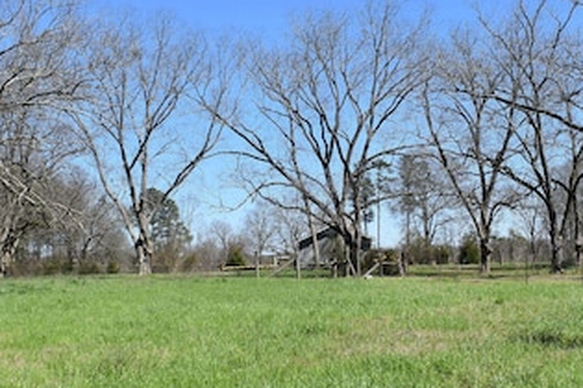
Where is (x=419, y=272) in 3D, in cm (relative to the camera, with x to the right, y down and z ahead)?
(857, 525, 4541)

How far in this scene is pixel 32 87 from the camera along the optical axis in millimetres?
22173

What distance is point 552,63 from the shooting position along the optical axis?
31940mm

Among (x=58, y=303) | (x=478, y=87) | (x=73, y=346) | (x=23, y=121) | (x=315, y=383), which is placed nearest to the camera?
(x=315, y=383)

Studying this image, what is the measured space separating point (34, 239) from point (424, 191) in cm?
3585

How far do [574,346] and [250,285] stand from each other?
1690 centimetres

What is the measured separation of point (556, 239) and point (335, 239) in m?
17.5

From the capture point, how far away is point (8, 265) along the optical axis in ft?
164

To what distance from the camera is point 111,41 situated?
118 ft

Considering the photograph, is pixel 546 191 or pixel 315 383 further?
pixel 546 191

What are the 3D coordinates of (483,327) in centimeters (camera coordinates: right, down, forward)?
(287, 200, 1009)

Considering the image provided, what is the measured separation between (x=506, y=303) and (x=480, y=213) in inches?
1200

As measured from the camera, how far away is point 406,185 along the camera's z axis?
57528 mm

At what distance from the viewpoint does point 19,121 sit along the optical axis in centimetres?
2453

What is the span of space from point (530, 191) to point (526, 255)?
77.7ft

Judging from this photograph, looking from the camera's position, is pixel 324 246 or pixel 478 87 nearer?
pixel 478 87

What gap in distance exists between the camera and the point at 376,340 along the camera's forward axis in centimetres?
910

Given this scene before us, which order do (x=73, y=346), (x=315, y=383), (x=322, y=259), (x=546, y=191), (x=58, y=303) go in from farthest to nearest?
(x=322, y=259), (x=546, y=191), (x=58, y=303), (x=73, y=346), (x=315, y=383)

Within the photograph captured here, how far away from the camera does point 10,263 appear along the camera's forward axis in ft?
167

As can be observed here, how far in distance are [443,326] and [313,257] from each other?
131 feet

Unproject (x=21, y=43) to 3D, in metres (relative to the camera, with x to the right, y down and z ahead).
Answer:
(-8.42, -4.72, 21.80)

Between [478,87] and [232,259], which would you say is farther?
[232,259]

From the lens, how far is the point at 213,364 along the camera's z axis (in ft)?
24.5
